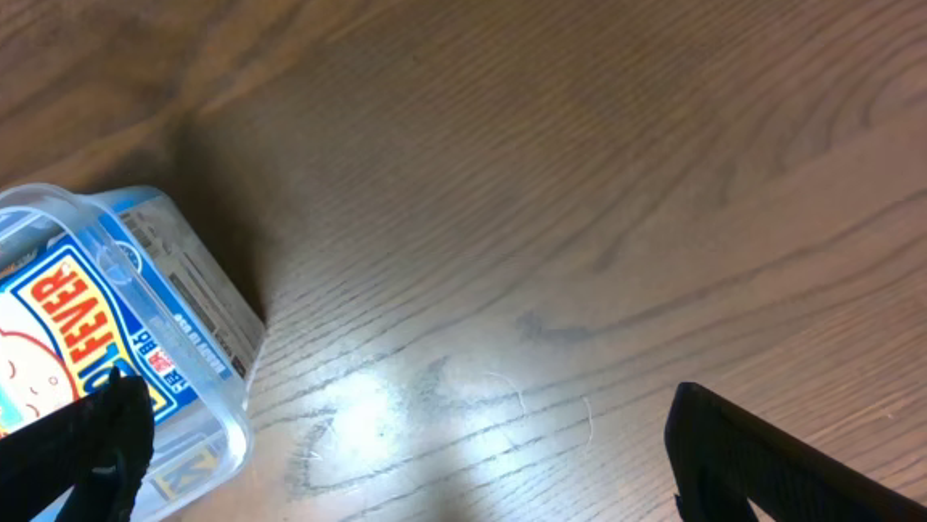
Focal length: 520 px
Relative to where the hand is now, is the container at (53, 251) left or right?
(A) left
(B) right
(A)
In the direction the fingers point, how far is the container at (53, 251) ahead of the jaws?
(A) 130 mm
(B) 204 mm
(A)
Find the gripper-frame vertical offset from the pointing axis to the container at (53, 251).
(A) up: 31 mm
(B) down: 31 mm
(B)
